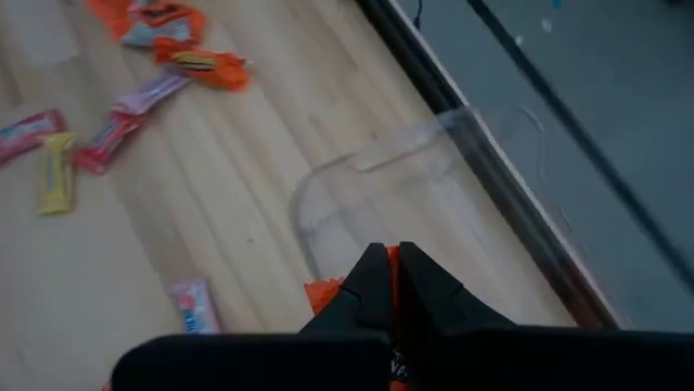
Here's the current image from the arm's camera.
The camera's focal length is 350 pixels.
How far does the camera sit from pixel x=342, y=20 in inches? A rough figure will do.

About 14 inches

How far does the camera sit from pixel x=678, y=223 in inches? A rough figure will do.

About 52 inches

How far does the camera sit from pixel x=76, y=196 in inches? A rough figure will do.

About 11 inches

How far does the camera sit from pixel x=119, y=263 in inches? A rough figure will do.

About 10 inches

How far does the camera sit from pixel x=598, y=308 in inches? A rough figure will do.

About 11 inches

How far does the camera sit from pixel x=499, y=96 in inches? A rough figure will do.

About 54 inches

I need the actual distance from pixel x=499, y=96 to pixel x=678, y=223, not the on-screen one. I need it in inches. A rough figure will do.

About 32 inches

